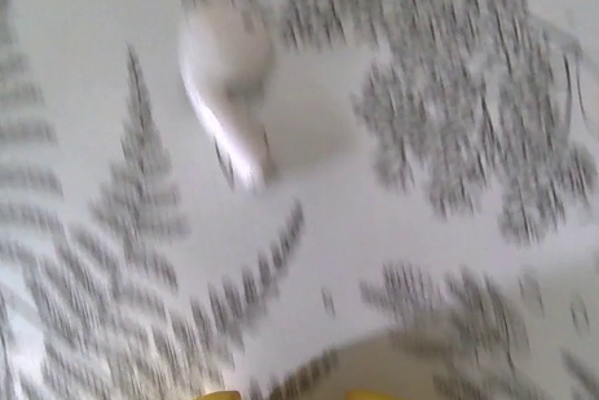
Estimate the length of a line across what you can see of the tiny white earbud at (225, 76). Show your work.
Physical size ≈ 2.9 cm
Edge pixels: (225, 3), (225, 154)
Size in the image = 154 - 3 = 151 px
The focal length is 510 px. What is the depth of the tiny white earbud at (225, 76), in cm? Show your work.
Distance = focal length · physical size / size in the image = 510 · 2.9 / 151 = 9.8 cm
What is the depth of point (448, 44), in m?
0.098
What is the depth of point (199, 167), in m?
0.096
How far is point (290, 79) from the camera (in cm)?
9.7
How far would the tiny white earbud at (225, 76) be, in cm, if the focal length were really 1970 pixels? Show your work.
Distance = focal length · physical size / size in the image = 1970 · 2.9 / 151 = 37.8 cm
